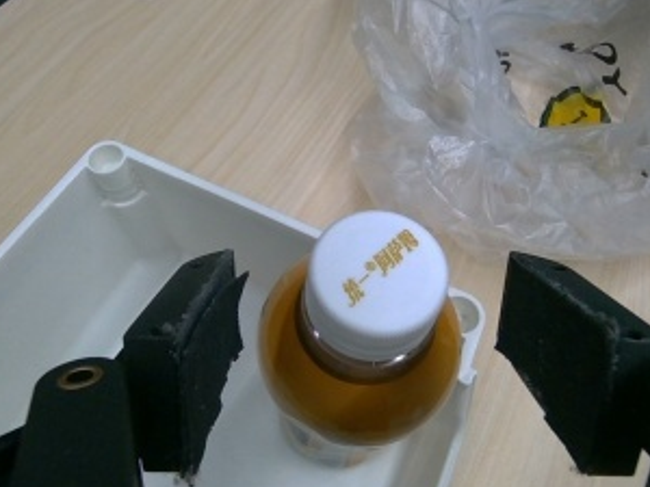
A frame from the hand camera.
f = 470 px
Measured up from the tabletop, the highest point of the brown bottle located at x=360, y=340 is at 17.0 centimeters.
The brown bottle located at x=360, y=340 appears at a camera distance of 9.6 centimeters.
